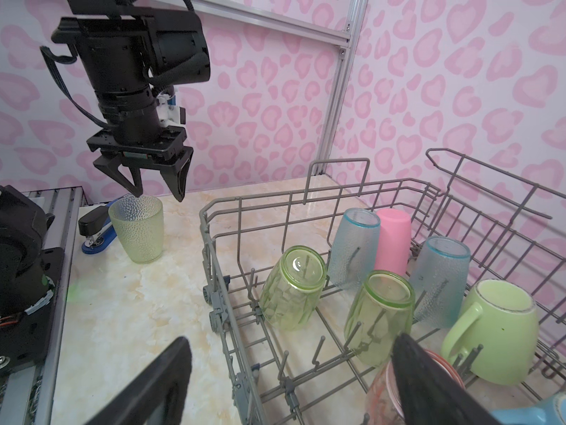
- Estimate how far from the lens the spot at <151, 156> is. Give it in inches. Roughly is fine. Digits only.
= 12
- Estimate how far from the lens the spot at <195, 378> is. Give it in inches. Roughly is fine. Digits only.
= 12
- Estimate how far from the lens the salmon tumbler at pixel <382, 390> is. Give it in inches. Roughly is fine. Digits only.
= 9
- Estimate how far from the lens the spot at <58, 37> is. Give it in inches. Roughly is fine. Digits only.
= 9
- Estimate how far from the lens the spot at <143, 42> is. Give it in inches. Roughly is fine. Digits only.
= 10
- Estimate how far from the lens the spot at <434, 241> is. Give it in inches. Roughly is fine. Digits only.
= 14
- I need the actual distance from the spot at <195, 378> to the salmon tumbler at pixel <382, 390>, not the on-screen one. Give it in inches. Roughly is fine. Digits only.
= 9
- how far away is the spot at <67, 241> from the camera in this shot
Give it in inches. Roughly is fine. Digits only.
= 18
